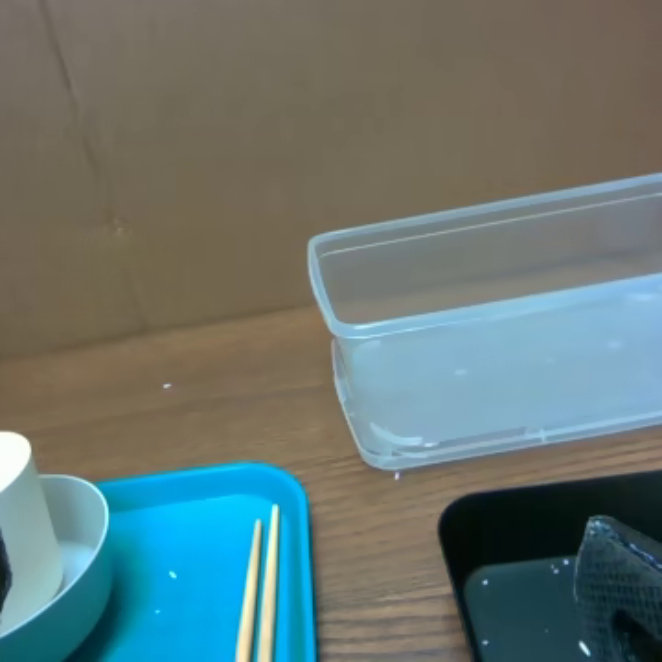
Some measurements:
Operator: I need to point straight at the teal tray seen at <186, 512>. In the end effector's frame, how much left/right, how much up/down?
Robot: Shift 6.5 centimeters left and 18.8 centimeters down.
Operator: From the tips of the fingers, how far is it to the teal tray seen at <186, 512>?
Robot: 29.6 centimeters, roughly.
